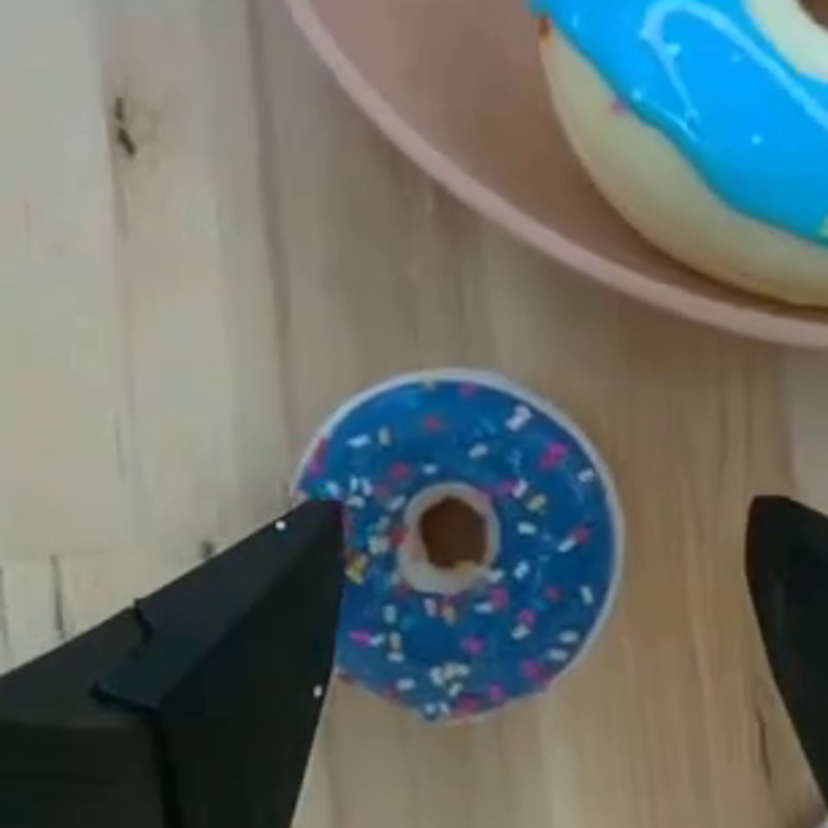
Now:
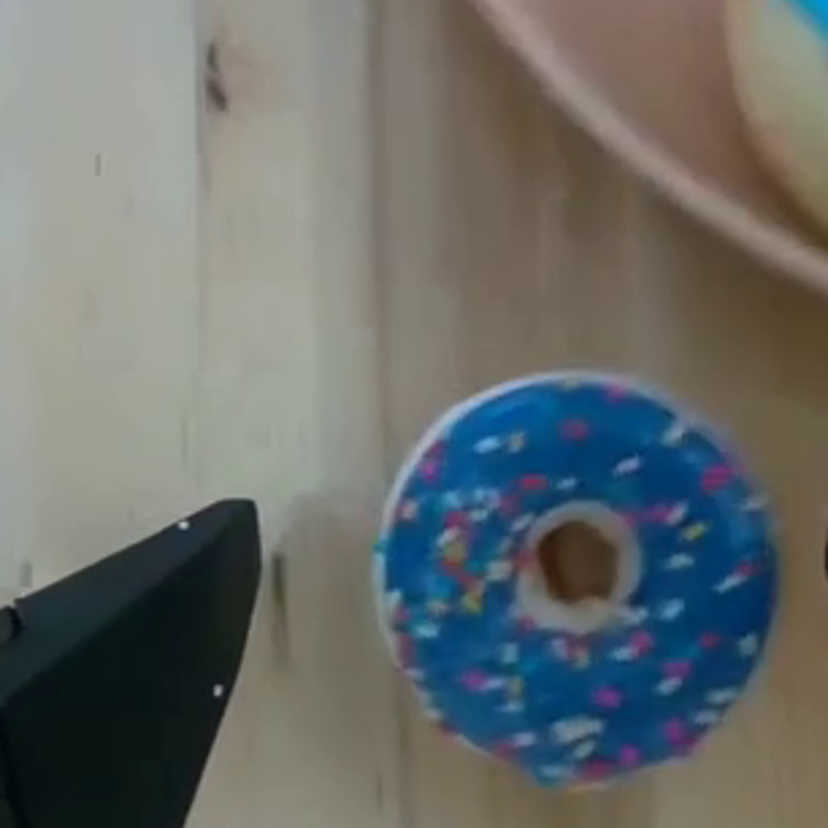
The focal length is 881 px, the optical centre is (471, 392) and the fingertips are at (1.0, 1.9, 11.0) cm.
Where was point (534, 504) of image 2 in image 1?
[403, 488]
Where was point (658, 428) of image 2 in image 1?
[504, 416]
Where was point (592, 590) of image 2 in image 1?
[468, 555]
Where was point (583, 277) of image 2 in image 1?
[452, 278]
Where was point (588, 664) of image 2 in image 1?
[454, 619]
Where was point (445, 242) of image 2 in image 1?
[332, 257]
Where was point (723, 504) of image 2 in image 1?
[560, 478]
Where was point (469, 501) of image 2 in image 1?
[347, 490]
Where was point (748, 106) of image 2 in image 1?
[566, 131]
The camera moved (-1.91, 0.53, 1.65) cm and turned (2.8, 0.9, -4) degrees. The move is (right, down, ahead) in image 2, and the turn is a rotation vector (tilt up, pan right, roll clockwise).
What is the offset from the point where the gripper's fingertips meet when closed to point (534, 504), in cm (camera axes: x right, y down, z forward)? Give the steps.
Match in image 1: (403, 488)
Lens distortion: small
With the camera's turn undone = (403, 488) rotated by (-2.8, -0.9, 4) degrees = (380, 526)
Disparity in x = 380 − 534 = -154 px
Pixels from centre = 380 − 471 = -91 px
Depth = (focal length × move right − pixels from centre × move ahead) ÷ disparity = (881 × (-1.91) − (-91) × 1.65) ÷ (-154) = (-1682.71 − (-150.15)) ÷ (-154) = -1532.56 ÷ (-154) = 10.0 cm
Right of the camera = (x − centre x) × depth ÷ focal length = (534 − 471) × 10.0 ÷ 881 = 0.7 cm
Down from the camera = (y − centre y) × depth ÷ focal length = (504 − 392) × 10.0 ÷ 881 = 1.3 cm
From the fingertips = (right, down, depth) − fingertips = (0.7, 1.3, 10.0) − (1.0, 1.9, 11.0) = (-0.3, -0.6, -1.0) cm
Is that point where the fingertips would close? yes
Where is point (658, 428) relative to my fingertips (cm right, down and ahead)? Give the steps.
Match in image 1: (504, 416)
Lens distortion: small
With the camera's turn undone = (504, 416) rotated by (-2.8, -0.9, 4) degrees = (487, 461)
Disparity in x = 487 − 658 = -171 px
Pixels from centre = 487 − 471 = 16 px
Depth = (focal length × move right − pixels from centre × move ahead) ÷ disparity = (881 × (-1.91) − 16 × 1.65) ÷ (-171) = (-1682.71 − 26.4) ÷ (-171) = -1709.11 ÷ (-171) = 10.0 cm
Right of the camera = (x − centre x) × depth ÷ focal length = (658 − 471) × 10.0 ÷ 881 = 2.1 cm
Down from the camera = (y − centre y) × depth ÷ focal length = (428 − 392) × 10.0 ÷ 881 = 0.4 cm
From the fingertips = (right, down, depth) − fingertips = (2.1, 0.4, 10.0) − (1.0, 1.9, 11.0) = (1.1, -1.5, -1.0) cm
Is that point where the fingertips would close? maybe
